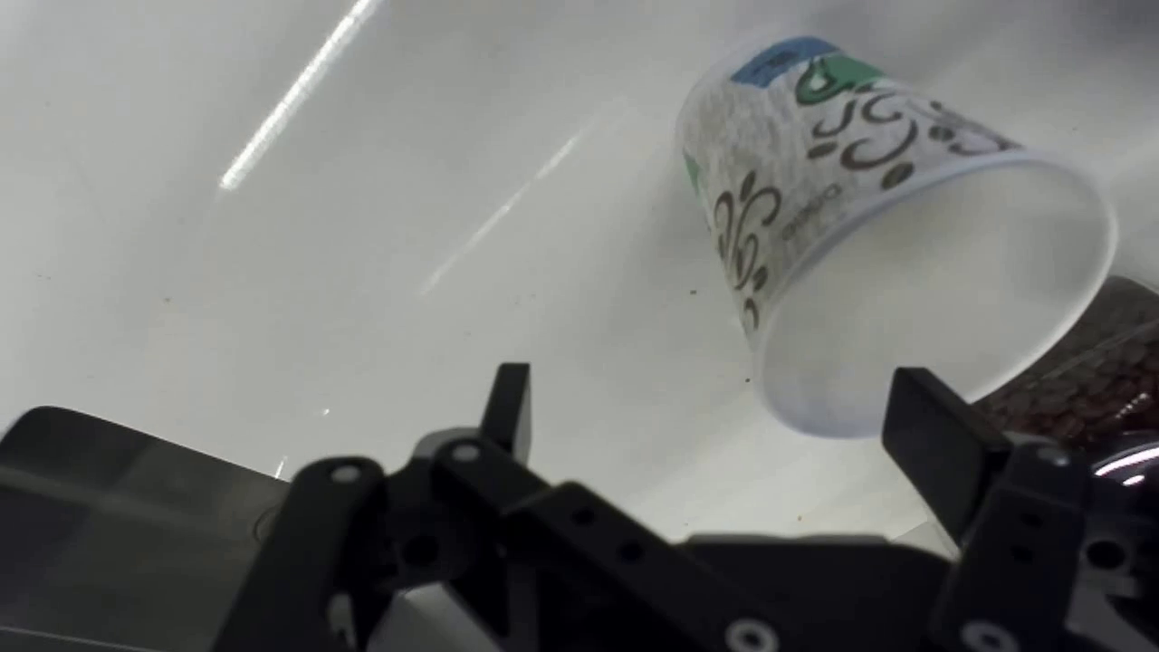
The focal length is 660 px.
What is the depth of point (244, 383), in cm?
28.4
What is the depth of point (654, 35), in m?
0.216
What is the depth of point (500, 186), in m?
0.243
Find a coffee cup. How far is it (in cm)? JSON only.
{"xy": [859, 196], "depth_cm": 14.0}
